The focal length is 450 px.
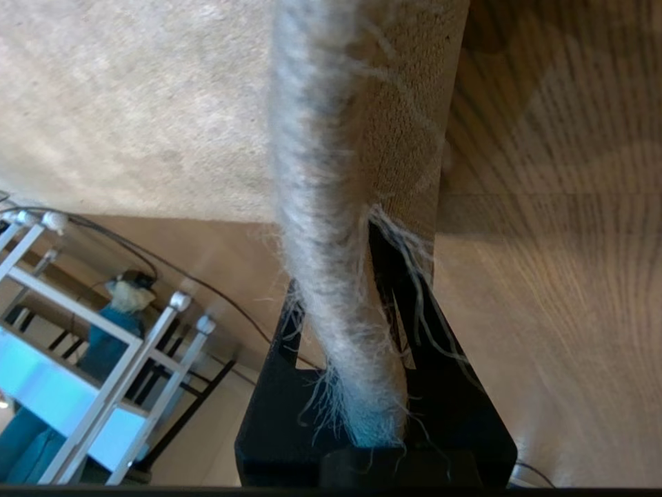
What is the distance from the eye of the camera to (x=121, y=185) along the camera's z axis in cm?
59.1

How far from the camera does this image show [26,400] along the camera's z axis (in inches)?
43.38

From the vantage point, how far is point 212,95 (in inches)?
13.18

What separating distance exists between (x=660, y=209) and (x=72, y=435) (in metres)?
1.113

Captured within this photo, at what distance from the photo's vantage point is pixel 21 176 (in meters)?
0.790

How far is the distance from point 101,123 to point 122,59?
0.139m

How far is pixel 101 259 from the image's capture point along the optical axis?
1.240 meters

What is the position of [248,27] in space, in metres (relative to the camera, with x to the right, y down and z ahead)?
(-0.050, -0.134, 0.262)

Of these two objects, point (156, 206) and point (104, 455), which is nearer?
point (156, 206)

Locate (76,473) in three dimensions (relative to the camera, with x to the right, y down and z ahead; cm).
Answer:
(-59.2, 52.3, 98.1)

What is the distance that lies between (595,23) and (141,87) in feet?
1.071

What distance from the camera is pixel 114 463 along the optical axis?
41.37 inches

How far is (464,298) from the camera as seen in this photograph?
49.6 centimetres

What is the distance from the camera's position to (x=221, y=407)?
170.9 centimetres

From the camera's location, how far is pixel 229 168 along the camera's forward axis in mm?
418

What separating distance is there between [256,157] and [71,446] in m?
0.914

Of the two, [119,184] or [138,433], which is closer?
[119,184]

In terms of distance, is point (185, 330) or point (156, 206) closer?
point (156, 206)

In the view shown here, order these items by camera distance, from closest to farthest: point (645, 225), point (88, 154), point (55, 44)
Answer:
1. point (645, 225)
2. point (55, 44)
3. point (88, 154)

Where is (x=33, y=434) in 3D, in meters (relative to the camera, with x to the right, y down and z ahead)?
(-0.758, 0.474, 1.067)

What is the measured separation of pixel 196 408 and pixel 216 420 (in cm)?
12.5

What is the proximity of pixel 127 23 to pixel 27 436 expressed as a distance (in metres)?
1.177

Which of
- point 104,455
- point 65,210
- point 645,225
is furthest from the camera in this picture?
point 104,455
